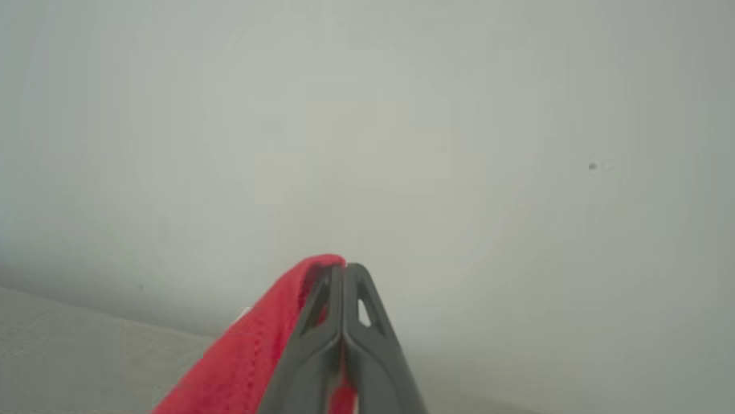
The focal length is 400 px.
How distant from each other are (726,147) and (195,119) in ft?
1.561

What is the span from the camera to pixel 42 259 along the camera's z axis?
452mm

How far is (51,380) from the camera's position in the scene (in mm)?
243

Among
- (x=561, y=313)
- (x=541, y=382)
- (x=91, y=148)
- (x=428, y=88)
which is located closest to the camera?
(x=428, y=88)

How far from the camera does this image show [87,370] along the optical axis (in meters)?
0.258

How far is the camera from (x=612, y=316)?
43.2 cm

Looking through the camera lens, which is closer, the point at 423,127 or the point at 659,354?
the point at 423,127

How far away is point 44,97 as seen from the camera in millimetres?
370

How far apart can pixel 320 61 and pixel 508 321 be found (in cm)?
34.4

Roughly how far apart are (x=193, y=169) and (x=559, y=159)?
346 mm

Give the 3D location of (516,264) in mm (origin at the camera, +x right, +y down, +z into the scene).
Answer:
(160, 62, 415)

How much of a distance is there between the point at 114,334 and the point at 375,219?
254mm

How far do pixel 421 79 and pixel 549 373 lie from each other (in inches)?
15.54

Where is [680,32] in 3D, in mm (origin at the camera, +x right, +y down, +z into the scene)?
(241, -134, 317)

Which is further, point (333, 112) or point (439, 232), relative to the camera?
point (439, 232)

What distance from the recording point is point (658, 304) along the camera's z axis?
42.1 cm

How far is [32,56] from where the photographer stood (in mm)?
354

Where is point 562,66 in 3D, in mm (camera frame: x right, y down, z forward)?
(157, -112, 334)

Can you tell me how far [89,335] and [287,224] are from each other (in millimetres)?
202

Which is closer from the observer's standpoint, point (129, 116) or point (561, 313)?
point (129, 116)

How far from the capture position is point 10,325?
0.902 feet

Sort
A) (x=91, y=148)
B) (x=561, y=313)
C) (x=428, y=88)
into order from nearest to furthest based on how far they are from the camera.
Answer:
(x=428, y=88)
(x=91, y=148)
(x=561, y=313)

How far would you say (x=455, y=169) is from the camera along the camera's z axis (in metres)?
0.375
